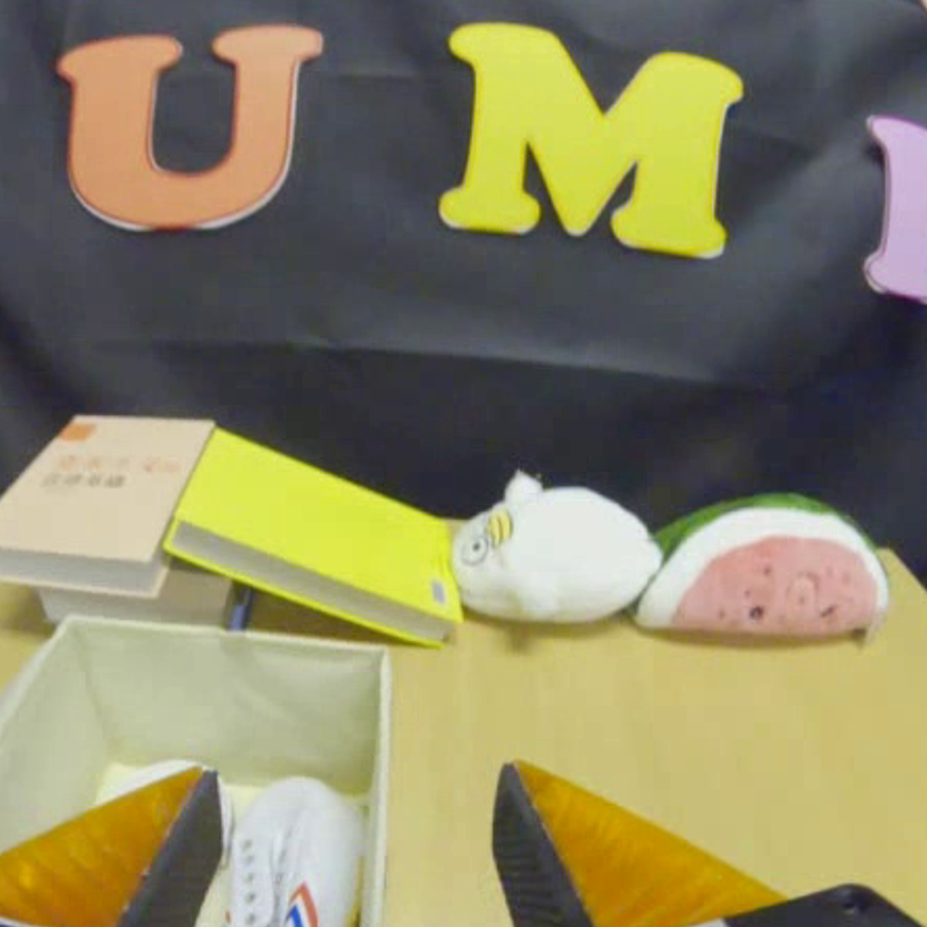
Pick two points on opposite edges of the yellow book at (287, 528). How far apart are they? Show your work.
Actual span ≈ 25.8 cm
Edge pixels: (187, 487), (457, 599)
Span in the image = sqrt((457 - 187)^2 + (599 - 487)^2) = 292 px
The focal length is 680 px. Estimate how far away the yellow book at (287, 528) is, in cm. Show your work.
Depth = focal length * actual span / span in the image = 680 * 25.8 / 292 = 60.1 cm
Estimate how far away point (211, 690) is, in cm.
36.0
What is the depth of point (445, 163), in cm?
61.6
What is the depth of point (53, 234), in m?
0.646
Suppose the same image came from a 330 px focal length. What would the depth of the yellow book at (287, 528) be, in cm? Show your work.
Depth = focal length * actual span / span in the image = 330 * 25.8 / 292 = 29.2 cm
